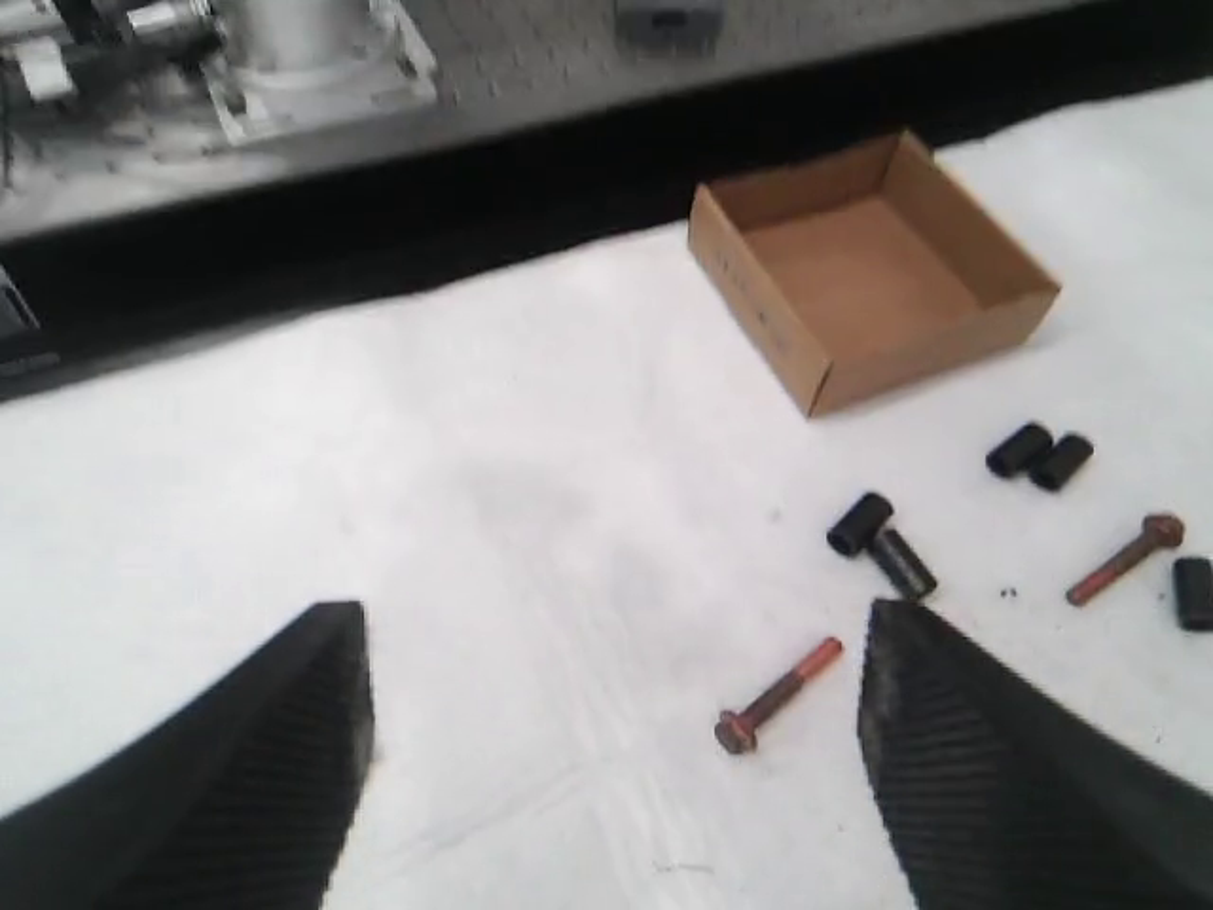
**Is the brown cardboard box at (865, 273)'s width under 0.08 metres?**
nope

